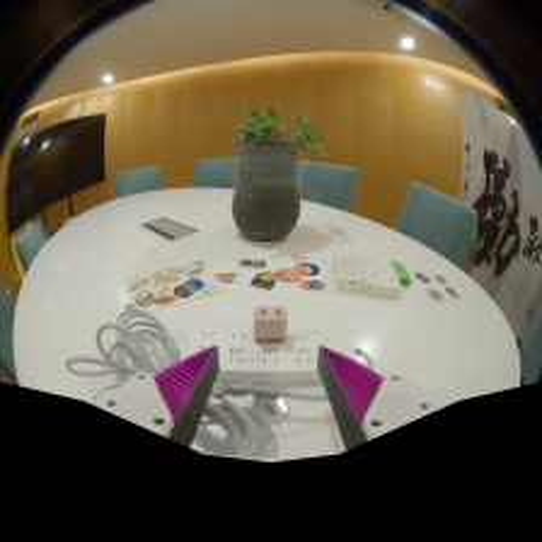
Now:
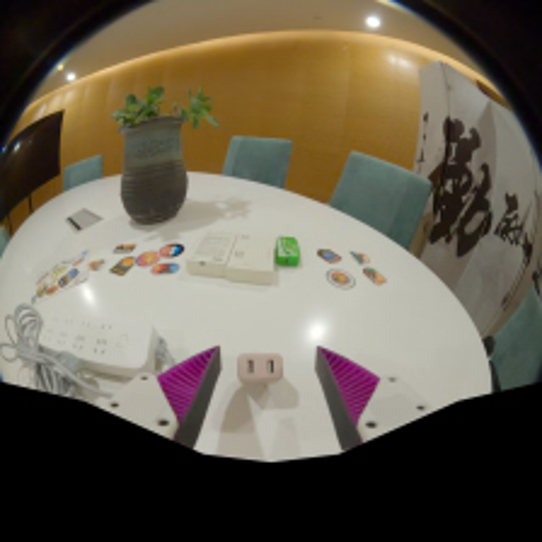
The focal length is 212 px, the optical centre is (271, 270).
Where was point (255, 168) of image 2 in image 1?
[323, 193]
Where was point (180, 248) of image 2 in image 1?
[313, 266]
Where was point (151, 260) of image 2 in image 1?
[292, 276]
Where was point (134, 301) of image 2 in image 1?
[298, 313]
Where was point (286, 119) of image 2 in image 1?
[339, 144]
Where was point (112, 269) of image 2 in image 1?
[253, 283]
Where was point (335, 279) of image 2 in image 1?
[433, 296]
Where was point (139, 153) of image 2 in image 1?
[265, 172]
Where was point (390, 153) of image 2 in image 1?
[435, 179]
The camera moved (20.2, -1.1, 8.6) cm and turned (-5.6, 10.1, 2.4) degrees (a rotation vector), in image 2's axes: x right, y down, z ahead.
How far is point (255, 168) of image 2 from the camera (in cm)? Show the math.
In image 1: (323, 193)
Lens distortion: too large to triangulate
Estimated depth ≈ 126.7 cm
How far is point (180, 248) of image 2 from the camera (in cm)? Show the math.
In image 1: (313, 266)
Lens distortion: too large to triangulate
Estimated depth ≈ 41.5 cm
